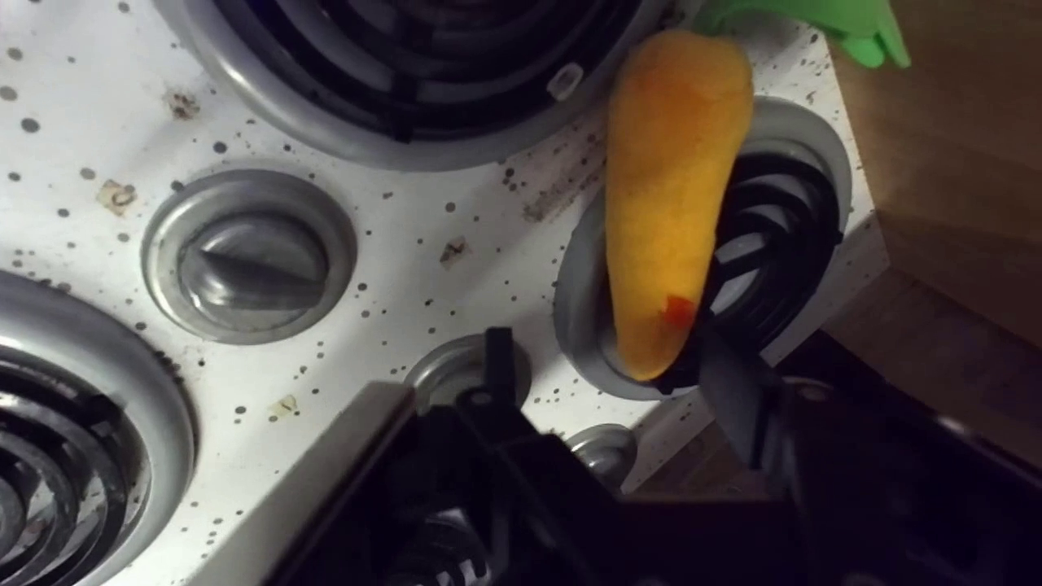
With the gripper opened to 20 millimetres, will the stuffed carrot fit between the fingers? no
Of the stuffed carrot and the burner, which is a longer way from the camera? the burner
